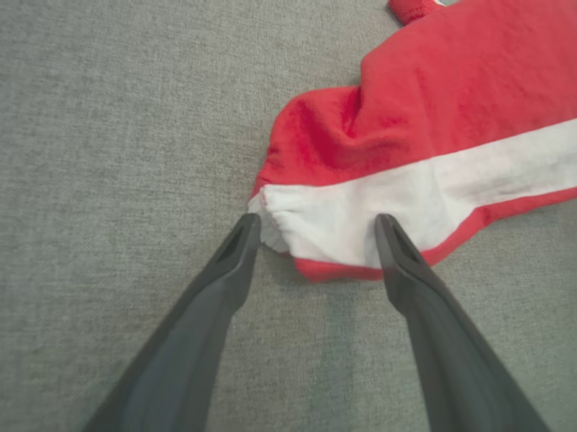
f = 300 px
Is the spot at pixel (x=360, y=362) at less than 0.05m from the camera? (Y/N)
N.
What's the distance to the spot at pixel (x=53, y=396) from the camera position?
I'd estimate 0.086m.
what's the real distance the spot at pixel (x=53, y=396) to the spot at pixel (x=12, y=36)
Just about 0.129m.
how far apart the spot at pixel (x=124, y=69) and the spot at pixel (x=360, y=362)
Somewhere around 0.151m.
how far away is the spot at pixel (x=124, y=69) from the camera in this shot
Around 0.119m.
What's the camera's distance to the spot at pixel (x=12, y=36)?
Its depth is about 0.110m.
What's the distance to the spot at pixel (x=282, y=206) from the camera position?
Roughly 0.100m from the viewpoint.
